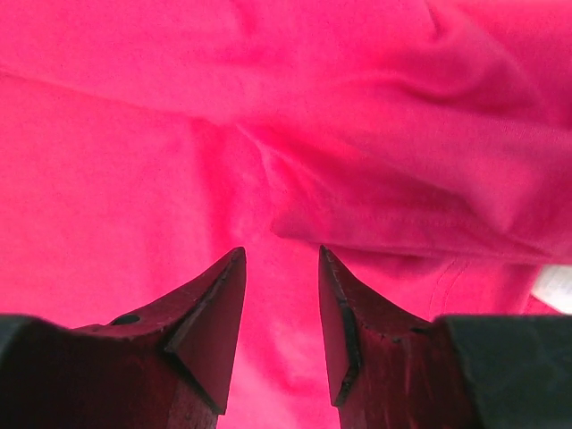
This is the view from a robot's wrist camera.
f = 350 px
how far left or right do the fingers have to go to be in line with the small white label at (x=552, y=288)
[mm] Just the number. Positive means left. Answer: -132
